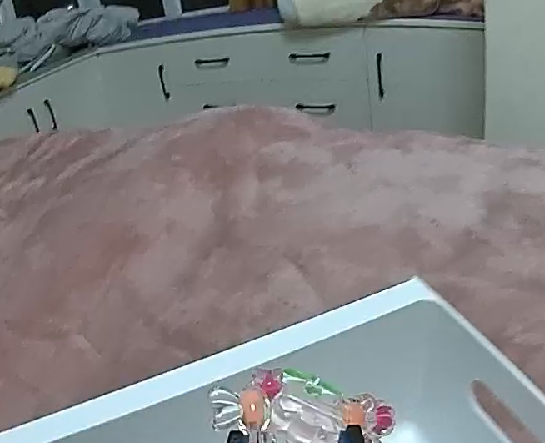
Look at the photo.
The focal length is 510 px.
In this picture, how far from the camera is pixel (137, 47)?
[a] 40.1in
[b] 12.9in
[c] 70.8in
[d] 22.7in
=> c
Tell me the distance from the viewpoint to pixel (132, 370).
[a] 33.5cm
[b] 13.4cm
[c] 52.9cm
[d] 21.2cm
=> a
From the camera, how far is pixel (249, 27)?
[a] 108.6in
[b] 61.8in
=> b
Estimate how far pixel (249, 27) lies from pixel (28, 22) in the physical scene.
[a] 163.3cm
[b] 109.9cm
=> b
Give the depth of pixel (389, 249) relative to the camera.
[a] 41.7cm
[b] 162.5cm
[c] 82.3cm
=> a
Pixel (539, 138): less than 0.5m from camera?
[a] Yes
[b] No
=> b
